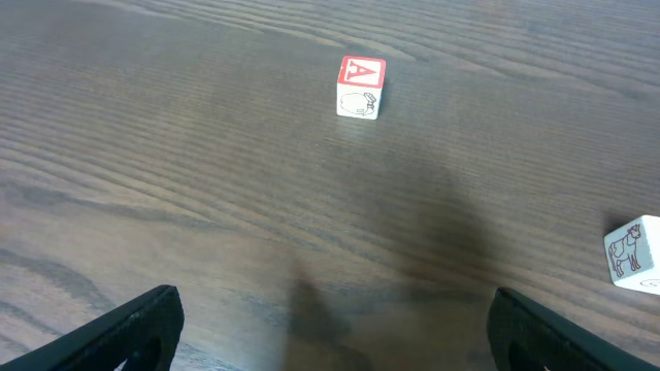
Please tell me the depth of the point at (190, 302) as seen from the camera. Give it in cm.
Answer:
Its depth is about 18.2 cm.
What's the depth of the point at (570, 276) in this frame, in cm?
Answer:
About 18.6 cm from the camera.
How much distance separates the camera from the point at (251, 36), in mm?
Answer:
296 mm from the camera.
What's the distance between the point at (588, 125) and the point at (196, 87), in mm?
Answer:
297 mm or so.
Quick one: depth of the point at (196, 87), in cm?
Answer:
The camera is 26.5 cm from the point at (196, 87).
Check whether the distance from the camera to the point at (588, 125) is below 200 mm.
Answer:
no
